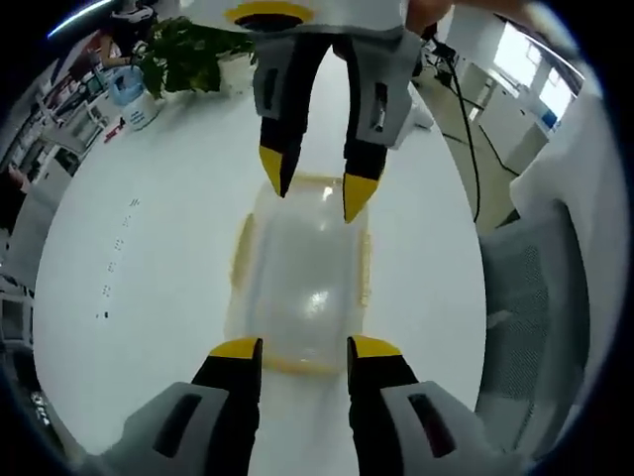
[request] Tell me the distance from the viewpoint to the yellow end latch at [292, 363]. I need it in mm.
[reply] 197 millimeters
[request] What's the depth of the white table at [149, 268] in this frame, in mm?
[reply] 234 millimeters
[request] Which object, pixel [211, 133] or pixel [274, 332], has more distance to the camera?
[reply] Pixel [211, 133]
